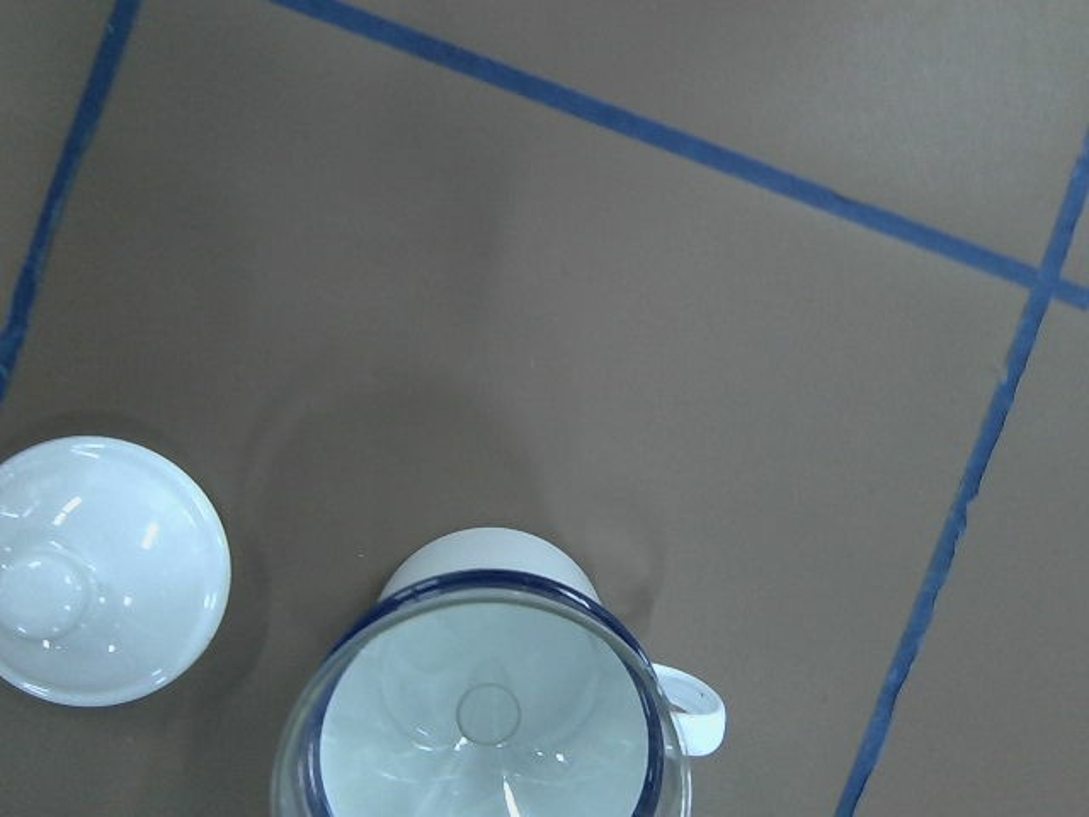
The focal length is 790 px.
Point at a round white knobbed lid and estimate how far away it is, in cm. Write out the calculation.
Pixel: (114, 560)
Edge pixels: (114, 439), (114, 703)
Size in pixels = 703 − 439 = 264 px
True size ≈ 10.3 cm
Distance from the camera = focal length × true size ÷ size in pixels = 790 × 10.3 ÷ 264 = 30.8 cm
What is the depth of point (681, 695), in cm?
29.2
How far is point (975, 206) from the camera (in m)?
0.33
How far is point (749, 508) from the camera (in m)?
0.33
